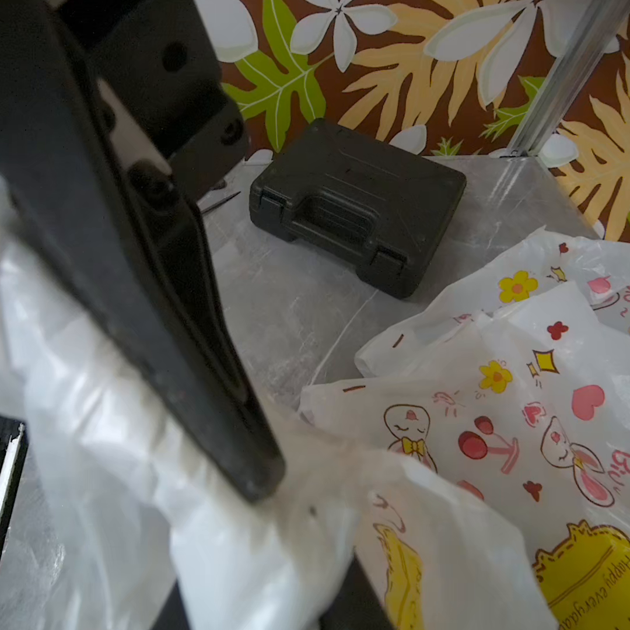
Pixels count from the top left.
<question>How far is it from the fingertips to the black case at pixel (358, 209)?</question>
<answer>Something like 41.8 cm.</answer>
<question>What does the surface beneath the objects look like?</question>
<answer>Grey with a marbled look.</answer>
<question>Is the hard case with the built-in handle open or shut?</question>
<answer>It is shut.</answer>
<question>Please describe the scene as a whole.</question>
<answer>A black hard case with a handle rests on a grey surface, in front of a brown backdrop patterned with white flowers and with green and tan leaves. To the right lie white plastic bags printed with rabbits, hearts, cherries and flowers. A black gripper part extends from the upper left, with white plastic material around its lower end.</answer>
